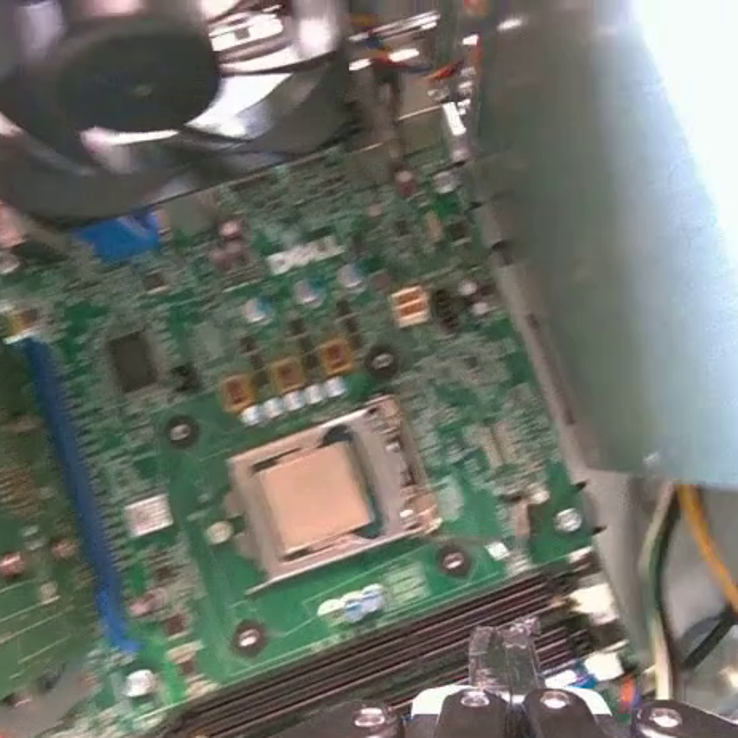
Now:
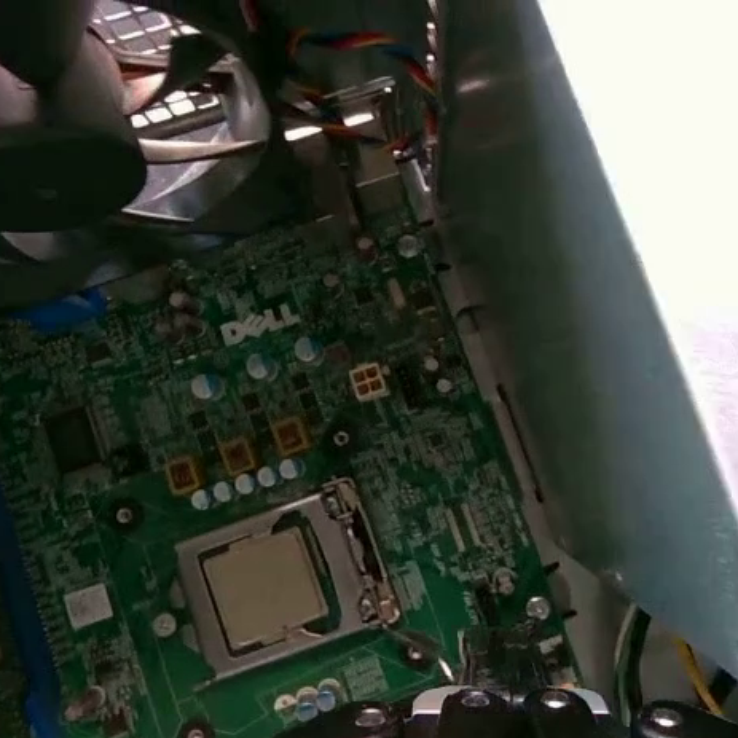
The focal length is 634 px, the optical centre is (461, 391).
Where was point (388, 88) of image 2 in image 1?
[431, 23]
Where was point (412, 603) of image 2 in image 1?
[450, 514]
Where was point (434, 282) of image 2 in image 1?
[468, 217]
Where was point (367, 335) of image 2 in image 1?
[406, 265]
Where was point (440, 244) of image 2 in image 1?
[473, 183]
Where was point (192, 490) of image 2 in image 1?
[243, 406]
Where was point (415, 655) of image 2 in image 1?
[453, 564]
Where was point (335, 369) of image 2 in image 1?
[376, 296]
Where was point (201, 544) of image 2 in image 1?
[253, 457]
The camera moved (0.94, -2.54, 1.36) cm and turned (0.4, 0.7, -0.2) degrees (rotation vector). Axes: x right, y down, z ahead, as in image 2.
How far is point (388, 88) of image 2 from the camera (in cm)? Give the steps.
In image 1: (431, 23)
Lens distortion: small
Corrected for the turn = (431, 23) rotated by (-0.4, -0.7, 0.2) degrees = (425, 29)
Shift in y = 29 - 88 = -59 px
Pixels from centre = 29 - 391 = -362 px
Depth = (focal length * move down - pixels from centre * move ahead) / shift = (634 * (-2.54) - (-362) * 1.36) / (-59) = (-1610.36 - (-492.32)) / (-59) = -1118.04 / (-59) = 18.9 cm
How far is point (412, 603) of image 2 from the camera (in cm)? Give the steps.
In image 1: (450, 514)
Lens distortion: small
Corrected for the turn = (450, 514) rotated by (-0.4, -0.7, 0.2) degrees = (442, 519)
Shift in y = 519 - 603 = -84 px
Pixels from centre = 519 - 391 = 128 px
Depth = (focal length * move down - pixels from centre * move ahead) / shift = (634 * (-2.54) - 128 * 1.36) / (-84) = (-1610.36 - 174.08) / (-84) = -1784.44 / (-84) = 21.2 cm
